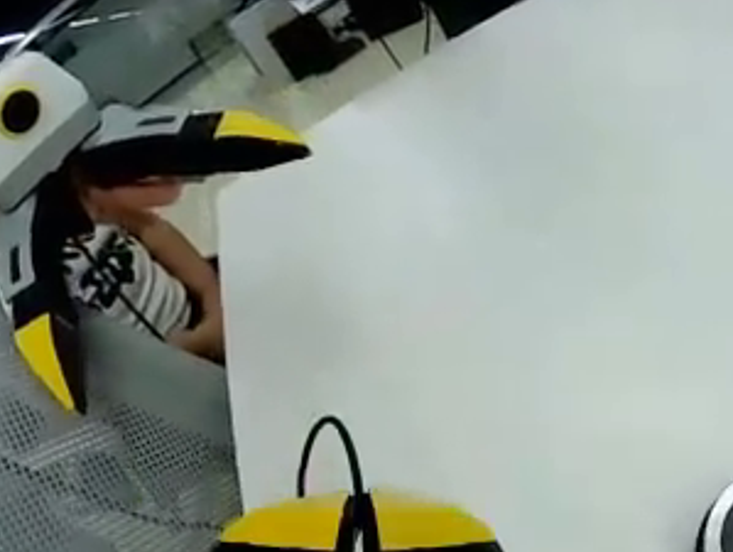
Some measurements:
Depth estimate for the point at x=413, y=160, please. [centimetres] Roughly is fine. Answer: Roughly 37 centimetres.
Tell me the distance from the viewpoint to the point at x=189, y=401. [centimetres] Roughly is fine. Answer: Looks like 28 centimetres.
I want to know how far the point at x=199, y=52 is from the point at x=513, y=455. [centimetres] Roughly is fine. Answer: The distance is about 542 centimetres.
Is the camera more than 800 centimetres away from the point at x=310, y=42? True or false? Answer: false
